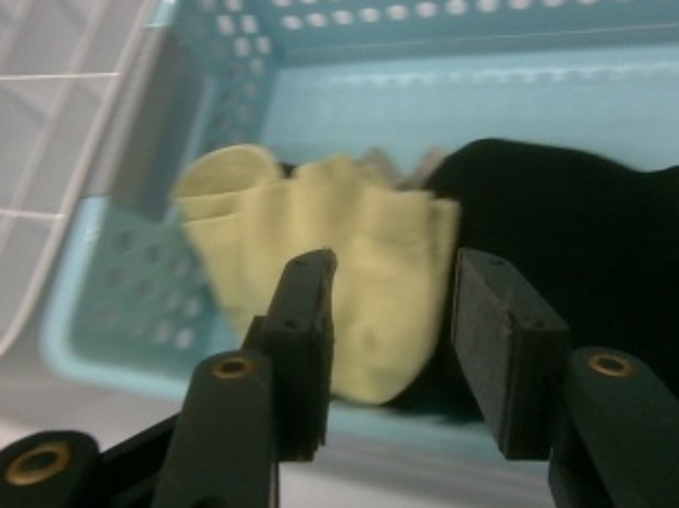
Q: does pixel [113, 462] sit closer to the lens than the yellow sock at [348, 266] does
(Y/N)
A: Y
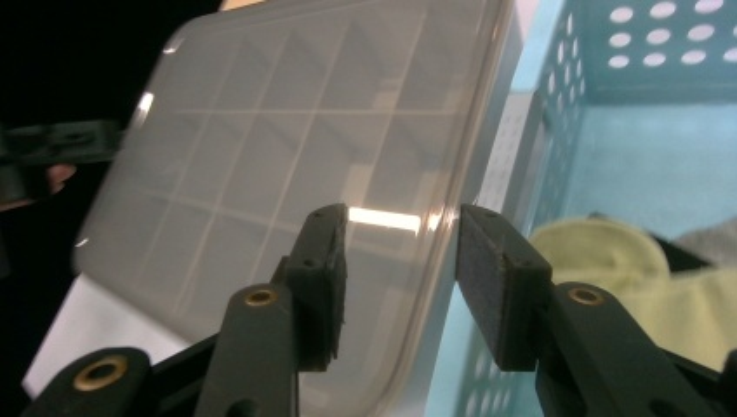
Q: does the pale yellow cloth at [609, 261] sit closer to the lens than pixel [56, 162] does
(Y/N)
A: Y
